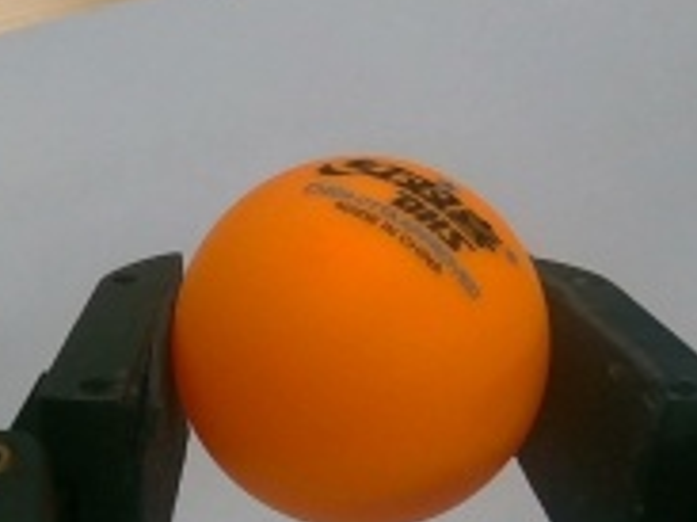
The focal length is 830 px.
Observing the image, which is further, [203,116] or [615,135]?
[615,135]

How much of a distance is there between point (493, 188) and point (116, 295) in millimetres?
255

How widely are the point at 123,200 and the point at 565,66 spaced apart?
0.21 meters

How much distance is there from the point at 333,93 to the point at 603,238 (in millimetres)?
121

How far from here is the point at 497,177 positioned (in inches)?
13.28

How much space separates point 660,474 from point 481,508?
0.19m

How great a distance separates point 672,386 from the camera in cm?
7.6

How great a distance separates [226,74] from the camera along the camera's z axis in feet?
1.10

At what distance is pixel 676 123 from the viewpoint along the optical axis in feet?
1.26

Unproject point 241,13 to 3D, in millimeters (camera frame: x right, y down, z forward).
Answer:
(-47, -106, 358)

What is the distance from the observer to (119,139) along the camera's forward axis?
0.30 meters

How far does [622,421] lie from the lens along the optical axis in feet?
0.26

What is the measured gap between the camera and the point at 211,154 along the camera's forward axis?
0.31 m

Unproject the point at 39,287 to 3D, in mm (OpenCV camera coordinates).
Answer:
(-101, 9, 260)

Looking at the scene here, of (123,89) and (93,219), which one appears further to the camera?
(123,89)

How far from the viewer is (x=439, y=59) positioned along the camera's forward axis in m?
0.37
